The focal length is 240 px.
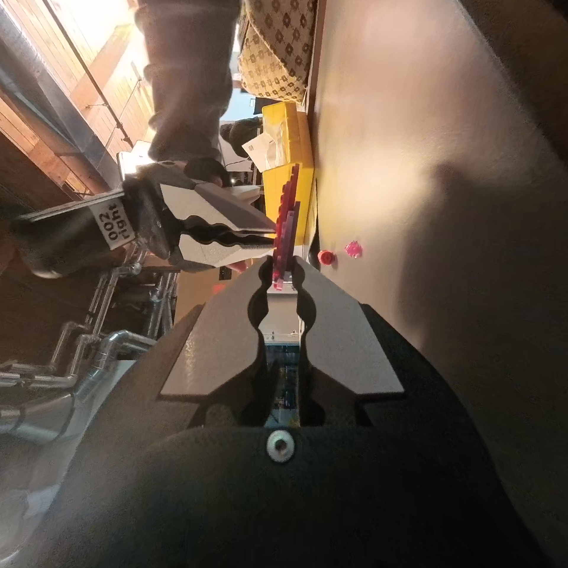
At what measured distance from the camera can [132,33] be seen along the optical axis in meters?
3.742

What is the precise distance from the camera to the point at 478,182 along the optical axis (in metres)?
0.072

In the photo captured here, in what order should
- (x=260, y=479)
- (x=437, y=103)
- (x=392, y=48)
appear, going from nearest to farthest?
(x=260, y=479), (x=437, y=103), (x=392, y=48)

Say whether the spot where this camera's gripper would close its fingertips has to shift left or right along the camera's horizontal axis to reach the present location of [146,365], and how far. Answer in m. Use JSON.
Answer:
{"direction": "left", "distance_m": 0.041}

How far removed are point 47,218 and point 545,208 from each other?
0.246 metres

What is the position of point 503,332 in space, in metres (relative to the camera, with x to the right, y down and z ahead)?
(0.057, 0.013, 0.062)

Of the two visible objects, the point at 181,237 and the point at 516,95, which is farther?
the point at 181,237

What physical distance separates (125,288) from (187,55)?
396.4 cm

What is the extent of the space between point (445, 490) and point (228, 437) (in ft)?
0.141

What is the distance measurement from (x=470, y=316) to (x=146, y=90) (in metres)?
6.489

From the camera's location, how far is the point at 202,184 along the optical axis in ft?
0.533

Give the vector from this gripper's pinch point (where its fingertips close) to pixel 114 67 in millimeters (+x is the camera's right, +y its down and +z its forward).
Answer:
(-2375, -3018, 3184)

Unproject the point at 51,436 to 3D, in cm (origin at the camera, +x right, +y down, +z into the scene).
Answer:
(-215.8, 142.1, 221.6)

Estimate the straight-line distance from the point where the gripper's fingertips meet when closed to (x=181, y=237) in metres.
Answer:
0.098

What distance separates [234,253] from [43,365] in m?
3.216

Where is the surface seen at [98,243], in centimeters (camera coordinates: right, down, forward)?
(-15.3, -3.3, 19.7)

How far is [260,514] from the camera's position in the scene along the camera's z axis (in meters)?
0.041

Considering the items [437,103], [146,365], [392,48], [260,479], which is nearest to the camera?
[260,479]

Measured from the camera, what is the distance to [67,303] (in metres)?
2.669

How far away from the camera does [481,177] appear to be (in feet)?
0.232

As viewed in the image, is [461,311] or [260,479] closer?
[260,479]

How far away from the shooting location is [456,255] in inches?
3.14

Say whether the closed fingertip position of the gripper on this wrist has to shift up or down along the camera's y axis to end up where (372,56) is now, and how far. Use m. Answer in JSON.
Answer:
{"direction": "up", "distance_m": 0.141}

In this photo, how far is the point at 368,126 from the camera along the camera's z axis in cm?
16.9

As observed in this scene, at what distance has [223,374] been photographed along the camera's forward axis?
0.069 meters

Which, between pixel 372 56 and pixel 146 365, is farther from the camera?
pixel 372 56

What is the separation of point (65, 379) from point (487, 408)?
127.26 inches
